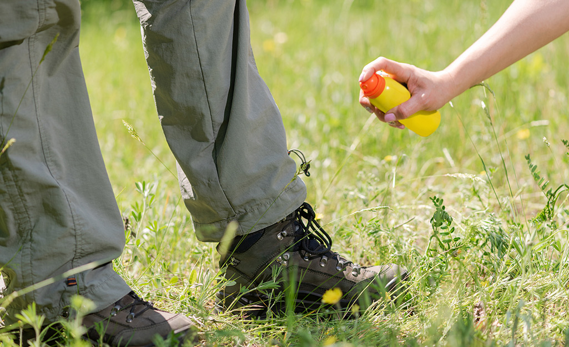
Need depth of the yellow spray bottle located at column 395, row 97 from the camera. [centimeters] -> 117.5
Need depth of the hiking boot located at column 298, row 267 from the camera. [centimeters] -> 114.3
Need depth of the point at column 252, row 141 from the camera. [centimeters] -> 108.9
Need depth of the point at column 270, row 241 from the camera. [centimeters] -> 112.7
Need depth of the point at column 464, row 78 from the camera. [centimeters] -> 115.8
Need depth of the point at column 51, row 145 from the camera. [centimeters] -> 98.6
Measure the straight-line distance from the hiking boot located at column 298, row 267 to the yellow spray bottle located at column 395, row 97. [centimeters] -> 29.7
